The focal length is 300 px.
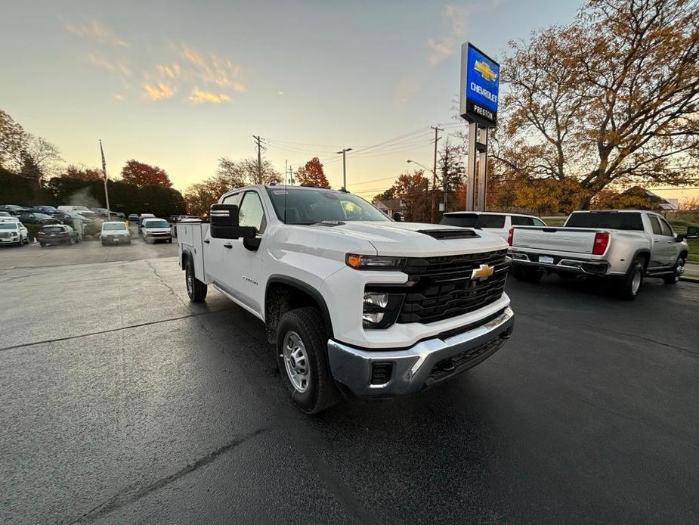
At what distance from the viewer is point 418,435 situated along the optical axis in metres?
2.28

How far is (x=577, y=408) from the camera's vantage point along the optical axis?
2.64 m

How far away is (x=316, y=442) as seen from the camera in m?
2.19

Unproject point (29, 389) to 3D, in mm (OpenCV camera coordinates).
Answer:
(-3035, 1209, 2875)

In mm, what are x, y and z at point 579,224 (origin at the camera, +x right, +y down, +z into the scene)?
(5652, -939, 7449)

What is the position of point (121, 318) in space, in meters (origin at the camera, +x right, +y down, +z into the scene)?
(-3.77, 0.93, 5.00)

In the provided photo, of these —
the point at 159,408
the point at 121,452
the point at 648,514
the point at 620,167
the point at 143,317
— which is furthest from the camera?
the point at 620,167

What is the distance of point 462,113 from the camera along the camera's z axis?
1066 centimetres

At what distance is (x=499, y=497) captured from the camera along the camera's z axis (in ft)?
5.79

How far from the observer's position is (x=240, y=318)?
4.93 meters

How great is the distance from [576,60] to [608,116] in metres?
3.24

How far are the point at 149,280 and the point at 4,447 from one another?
689 centimetres

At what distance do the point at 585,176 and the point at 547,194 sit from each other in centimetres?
187

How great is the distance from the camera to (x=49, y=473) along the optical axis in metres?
1.90

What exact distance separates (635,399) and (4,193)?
54.3 m

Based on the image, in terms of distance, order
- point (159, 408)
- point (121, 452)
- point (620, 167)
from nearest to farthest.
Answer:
point (121, 452) → point (159, 408) → point (620, 167)

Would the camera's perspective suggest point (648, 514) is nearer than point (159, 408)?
Yes

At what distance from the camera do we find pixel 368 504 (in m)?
1.72

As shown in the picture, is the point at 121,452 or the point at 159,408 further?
the point at 159,408

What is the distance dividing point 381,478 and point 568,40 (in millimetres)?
20903

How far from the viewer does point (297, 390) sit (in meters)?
2.53

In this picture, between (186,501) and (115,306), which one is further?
(115,306)

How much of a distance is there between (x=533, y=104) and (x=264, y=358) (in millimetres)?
19777
